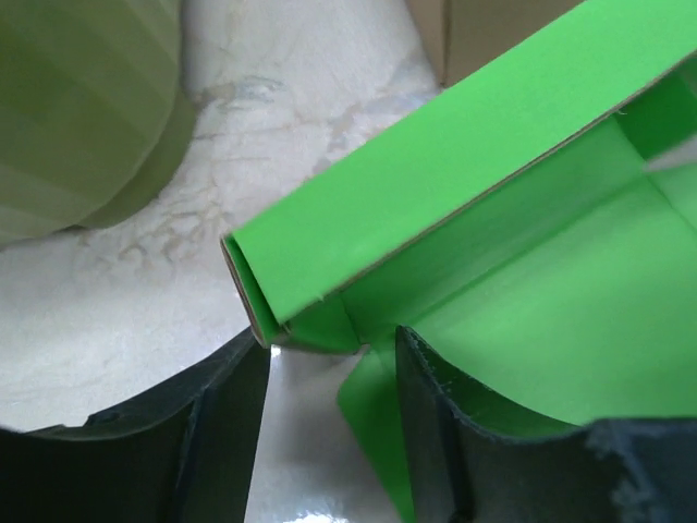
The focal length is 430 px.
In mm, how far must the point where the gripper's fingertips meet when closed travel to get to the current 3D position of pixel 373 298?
20

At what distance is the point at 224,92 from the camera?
0.19 meters

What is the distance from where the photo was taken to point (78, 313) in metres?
0.18

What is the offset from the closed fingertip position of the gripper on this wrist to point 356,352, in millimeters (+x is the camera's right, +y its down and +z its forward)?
(9, 7, 5)

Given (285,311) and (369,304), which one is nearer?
(285,311)

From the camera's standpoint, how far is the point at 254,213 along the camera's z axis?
174 mm

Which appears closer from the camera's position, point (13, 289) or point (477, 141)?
point (477, 141)

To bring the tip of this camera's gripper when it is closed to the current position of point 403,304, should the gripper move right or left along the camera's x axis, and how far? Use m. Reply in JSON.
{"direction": "right", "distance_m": 0.025}

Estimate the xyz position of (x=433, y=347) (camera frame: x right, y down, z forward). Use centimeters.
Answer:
(2.7, 2.9, 14.9)

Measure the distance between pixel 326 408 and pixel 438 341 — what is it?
4.7 centimetres

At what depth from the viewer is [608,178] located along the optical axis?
149mm

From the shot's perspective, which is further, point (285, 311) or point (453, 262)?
point (453, 262)

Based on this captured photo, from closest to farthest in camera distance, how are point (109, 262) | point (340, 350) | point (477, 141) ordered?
point (477, 141) → point (340, 350) → point (109, 262)

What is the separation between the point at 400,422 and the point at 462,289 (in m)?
0.05

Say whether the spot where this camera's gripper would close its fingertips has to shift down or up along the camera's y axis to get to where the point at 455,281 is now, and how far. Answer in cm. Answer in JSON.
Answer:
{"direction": "up", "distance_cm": 1.8}

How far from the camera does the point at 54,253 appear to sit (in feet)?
0.61

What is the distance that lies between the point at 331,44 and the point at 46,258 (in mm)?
158

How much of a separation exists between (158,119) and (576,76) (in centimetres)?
13.6

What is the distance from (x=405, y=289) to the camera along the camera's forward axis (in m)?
0.15

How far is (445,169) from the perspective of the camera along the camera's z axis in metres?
0.08

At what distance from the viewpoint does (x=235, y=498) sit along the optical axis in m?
0.10

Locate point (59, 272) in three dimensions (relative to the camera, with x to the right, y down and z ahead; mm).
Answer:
(-130, 4, 185)

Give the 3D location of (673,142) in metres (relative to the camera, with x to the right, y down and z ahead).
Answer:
(0.109, -0.042, 0.144)

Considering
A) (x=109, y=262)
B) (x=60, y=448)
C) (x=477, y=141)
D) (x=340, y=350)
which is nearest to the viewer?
(x=60, y=448)

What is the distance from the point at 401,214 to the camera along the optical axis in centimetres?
7.8

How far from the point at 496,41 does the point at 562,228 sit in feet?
0.23

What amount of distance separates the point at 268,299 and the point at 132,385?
12.2 centimetres
